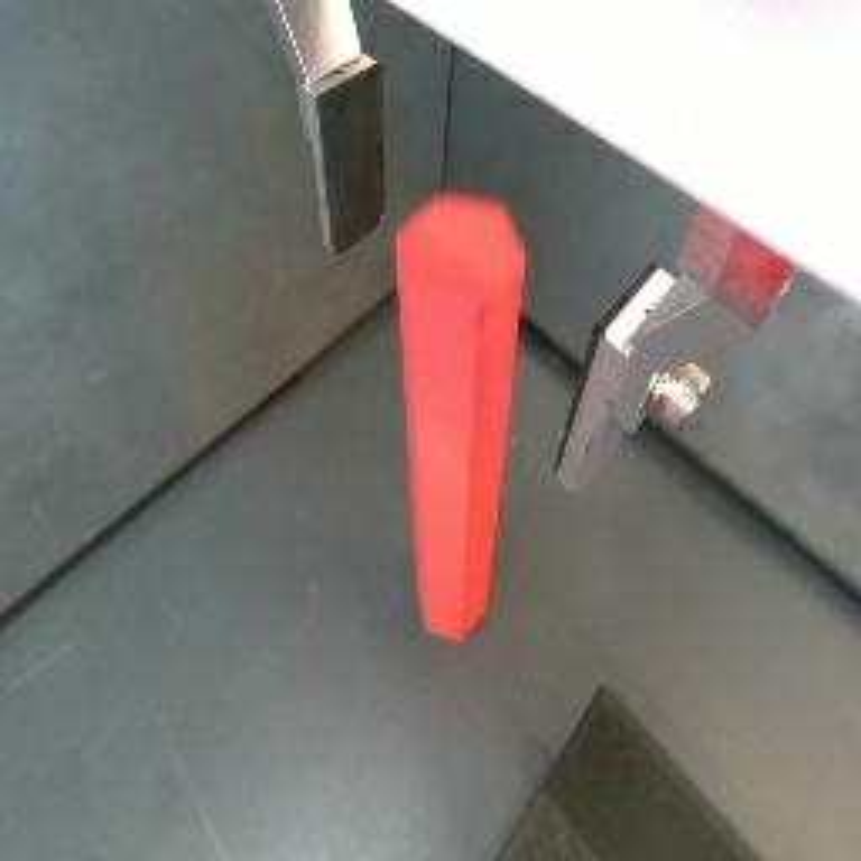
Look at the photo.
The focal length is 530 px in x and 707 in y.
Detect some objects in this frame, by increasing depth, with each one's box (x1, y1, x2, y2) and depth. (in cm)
red hexagonal bar: [397, 195, 525, 639]; 12.6 cm
dark metal block: [501, 689, 757, 861]; 18.7 cm

